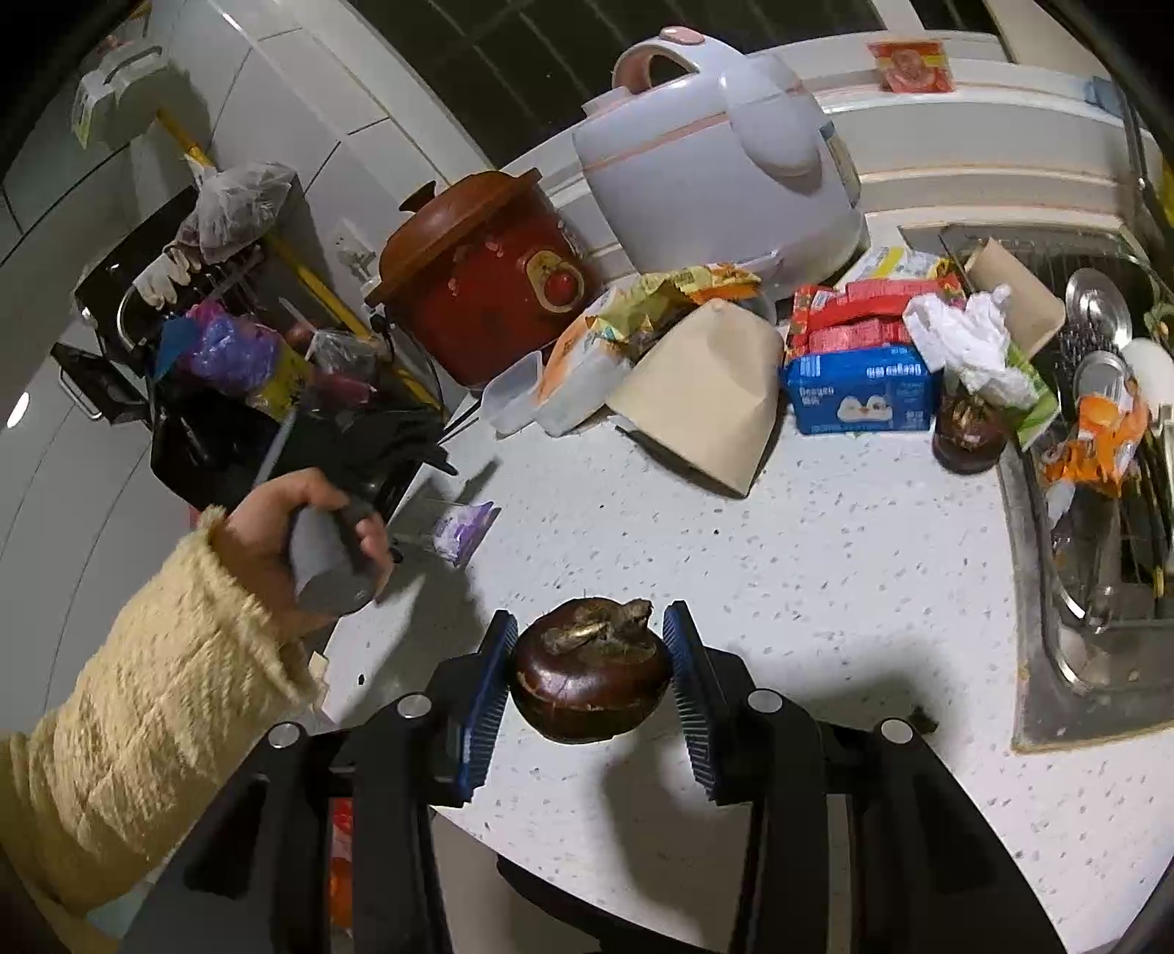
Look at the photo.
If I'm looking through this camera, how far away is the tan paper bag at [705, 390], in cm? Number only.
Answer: 22
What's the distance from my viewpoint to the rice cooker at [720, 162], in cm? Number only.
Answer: 21
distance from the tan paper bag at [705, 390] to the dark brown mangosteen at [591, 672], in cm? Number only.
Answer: 17
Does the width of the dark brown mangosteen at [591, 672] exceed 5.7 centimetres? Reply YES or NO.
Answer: NO
